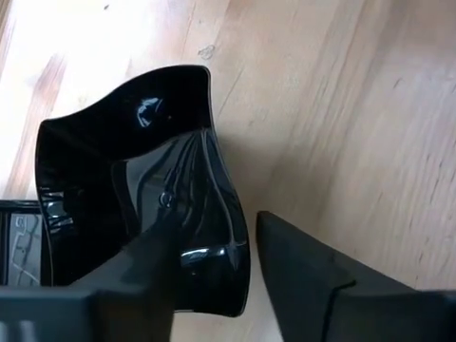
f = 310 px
<question>Verify: TCP axis passes within 20 mm of the glossy black wavy-rimmed dish at pixel (x=129, y=162).</question>
<answer>no</answer>
<question>Where along the depth axis is the glossy black wavy-rimmed dish at pixel (x=129, y=162), counting from the camera? Reply in plain English.</question>
<answer>As far as I can tell, the glossy black wavy-rimmed dish at pixel (x=129, y=162) is 144 mm from the camera.</answer>
